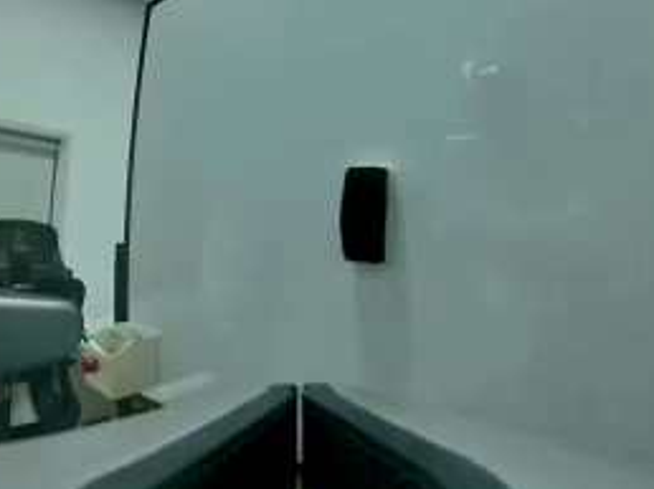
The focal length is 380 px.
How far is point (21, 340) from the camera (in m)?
0.109
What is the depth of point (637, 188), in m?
0.294
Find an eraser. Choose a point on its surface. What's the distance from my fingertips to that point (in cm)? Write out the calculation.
Where the fingertips would meet: pixel (267, 376), depth ≈ 10.7 cm
Eraser: pixel (366, 214), depth ≈ 42.9 cm
Ahead = object depth - fingertip depth = 42.9 - 10.7 = 32.2 cm
Right of the fingertips ≈ 9.3 cm
Down from the fingertips ≈ -3.3 cm
Distance = √(ahead² + right² + down²) = √(32.2² + 9.3² + (-3.3)²) = 33.7 cm
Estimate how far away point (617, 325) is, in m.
0.290
